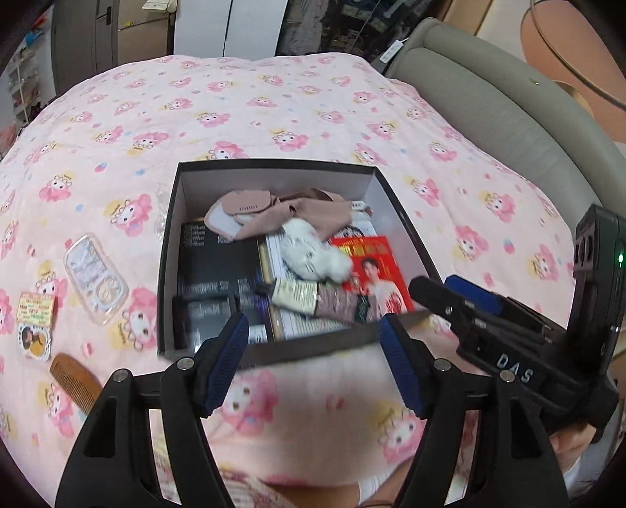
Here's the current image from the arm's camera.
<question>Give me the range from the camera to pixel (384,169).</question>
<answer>about 52.1 cm</answer>
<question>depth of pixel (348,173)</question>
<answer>about 35.8 cm</answer>
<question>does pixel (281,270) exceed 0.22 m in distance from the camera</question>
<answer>yes</answer>
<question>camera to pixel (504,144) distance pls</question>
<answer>about 59.0 cm</answer>
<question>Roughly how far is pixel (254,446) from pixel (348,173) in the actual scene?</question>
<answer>about 39.3 cm</answer>
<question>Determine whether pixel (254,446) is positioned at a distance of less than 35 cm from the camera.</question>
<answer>yes</answer>
